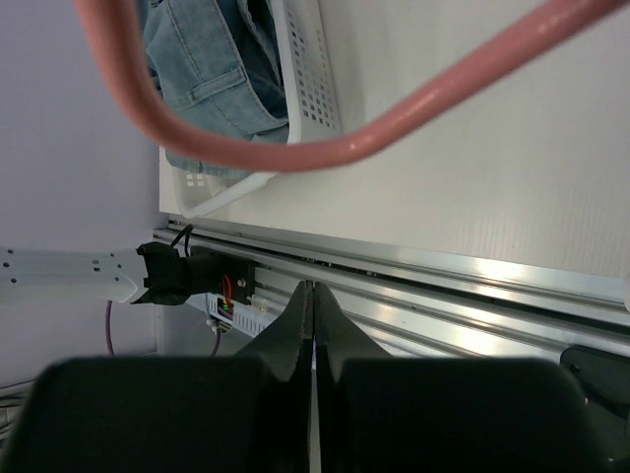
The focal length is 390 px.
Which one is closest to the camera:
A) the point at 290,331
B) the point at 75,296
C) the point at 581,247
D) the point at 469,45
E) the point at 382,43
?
the point at 290,331

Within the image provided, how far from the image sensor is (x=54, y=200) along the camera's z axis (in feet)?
2.412

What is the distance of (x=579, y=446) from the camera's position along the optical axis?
0.096ft

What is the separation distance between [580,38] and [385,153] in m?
0.183

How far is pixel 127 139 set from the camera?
2.679 ft

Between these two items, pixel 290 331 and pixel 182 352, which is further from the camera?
pixel 182 352

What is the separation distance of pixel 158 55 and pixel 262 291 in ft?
1.115

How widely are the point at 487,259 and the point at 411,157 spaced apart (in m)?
0.122

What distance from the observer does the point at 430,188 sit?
0.366 meters

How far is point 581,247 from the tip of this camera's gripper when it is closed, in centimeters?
23.4

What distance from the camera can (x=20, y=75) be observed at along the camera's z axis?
67.8cm

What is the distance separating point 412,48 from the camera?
1.221 ft

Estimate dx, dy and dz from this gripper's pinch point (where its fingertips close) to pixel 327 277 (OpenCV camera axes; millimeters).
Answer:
(12, 25, 322)

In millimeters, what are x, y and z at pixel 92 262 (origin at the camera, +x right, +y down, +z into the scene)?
(-281, 27, 473)

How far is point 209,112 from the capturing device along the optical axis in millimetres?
365

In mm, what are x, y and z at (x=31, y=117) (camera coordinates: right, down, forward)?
(-526, -224, 695)

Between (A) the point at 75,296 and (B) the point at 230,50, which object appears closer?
(B) the point at 230,50

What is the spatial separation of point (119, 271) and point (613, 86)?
53.5cm

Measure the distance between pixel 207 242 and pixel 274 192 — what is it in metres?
0.218

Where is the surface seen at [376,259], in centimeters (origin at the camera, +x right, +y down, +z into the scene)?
(6.3, 2.1, 42.3)

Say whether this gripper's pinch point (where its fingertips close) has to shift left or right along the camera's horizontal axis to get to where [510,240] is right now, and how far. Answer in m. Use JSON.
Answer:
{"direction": "right", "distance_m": 0.159}

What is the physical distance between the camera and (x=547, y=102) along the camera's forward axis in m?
0.291

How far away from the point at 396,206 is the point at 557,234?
0.150m

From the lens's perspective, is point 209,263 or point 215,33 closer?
point 215,33

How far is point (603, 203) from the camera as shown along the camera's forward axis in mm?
268

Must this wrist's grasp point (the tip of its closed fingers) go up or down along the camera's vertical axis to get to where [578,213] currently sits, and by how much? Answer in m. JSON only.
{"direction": "up", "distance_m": 0.039}

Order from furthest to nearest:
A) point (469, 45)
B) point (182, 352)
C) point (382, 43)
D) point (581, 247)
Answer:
point (182, 352)
point (382, 43)
point (469, 45)
point (581, 247)
